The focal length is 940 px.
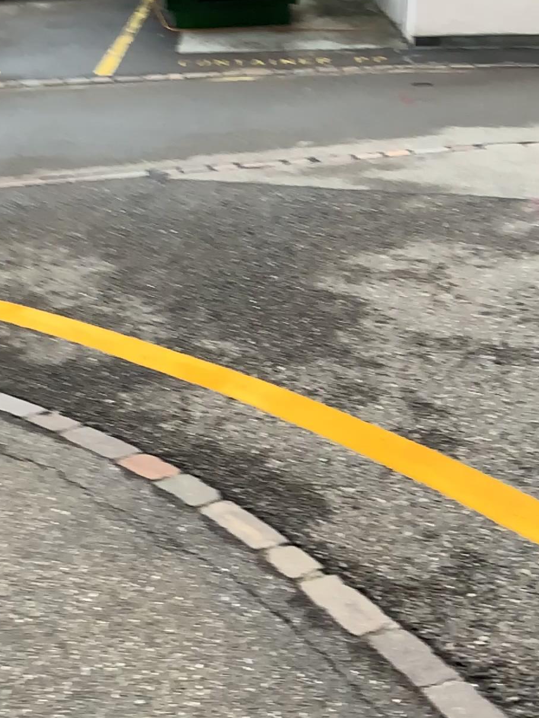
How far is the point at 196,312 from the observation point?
367 cm

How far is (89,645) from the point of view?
6.12ft

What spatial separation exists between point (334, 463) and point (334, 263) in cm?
174

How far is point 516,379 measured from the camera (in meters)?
3.06

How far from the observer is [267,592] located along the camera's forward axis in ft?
6.64

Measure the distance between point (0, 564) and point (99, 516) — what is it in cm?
28

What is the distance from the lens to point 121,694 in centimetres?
174

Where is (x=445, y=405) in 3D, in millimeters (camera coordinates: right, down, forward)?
(537, 143, 2905)

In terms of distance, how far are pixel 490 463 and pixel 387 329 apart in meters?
0.98

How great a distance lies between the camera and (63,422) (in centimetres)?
278

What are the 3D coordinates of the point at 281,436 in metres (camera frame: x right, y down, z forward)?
(0.03, 0.23, 2.73)

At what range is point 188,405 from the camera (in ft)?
9.57

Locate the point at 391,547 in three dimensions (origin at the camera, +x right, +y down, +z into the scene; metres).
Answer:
(0.29, 0.44, 2.22)

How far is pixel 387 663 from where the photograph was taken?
1825mm

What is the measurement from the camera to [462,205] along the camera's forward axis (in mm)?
4970
